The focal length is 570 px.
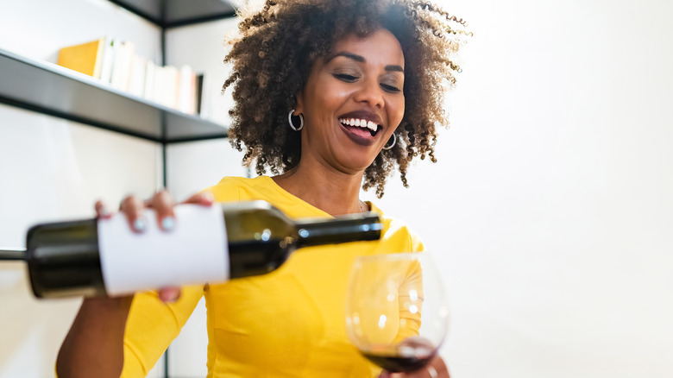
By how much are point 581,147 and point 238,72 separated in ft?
5.45

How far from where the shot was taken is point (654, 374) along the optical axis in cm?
231

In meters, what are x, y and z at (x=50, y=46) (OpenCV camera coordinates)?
(-1.19, -0.59, 2.36)

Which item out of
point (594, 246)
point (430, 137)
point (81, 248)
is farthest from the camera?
point (594, 246)

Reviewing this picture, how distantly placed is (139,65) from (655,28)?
2252mm

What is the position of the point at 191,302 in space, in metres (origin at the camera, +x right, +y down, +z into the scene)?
(-0.27, 0.21, 1.05)

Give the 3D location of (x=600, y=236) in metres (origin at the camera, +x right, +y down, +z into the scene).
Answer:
(1.14, 0.21, 2.45)

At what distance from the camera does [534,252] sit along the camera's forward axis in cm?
253

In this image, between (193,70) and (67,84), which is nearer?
(67,84)

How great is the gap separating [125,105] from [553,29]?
76.1 inches

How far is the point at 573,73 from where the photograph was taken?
8.39 ft

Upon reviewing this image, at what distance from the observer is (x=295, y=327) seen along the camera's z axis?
3.54 ft

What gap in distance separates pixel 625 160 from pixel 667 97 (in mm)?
315

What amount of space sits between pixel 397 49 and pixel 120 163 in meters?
1.88

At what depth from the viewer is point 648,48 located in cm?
246

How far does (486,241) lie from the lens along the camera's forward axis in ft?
8.52

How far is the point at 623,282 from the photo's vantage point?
2.40 m

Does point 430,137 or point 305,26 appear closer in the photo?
point 305,26

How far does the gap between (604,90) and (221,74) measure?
1.93 m

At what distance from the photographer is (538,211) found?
2.54 meters

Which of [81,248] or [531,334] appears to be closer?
[81,248]

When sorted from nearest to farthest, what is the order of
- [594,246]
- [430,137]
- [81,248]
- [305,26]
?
[81,248] → [305,26] → [430,137] → [594,246]

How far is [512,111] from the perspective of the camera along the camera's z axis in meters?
2.63
